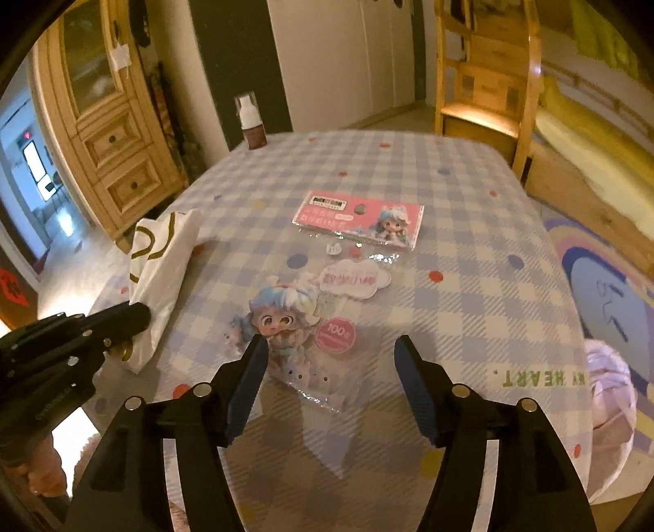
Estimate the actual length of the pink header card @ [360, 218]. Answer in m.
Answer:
About 0.102 m.
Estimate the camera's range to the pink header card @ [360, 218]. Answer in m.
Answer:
About 0.195 m.
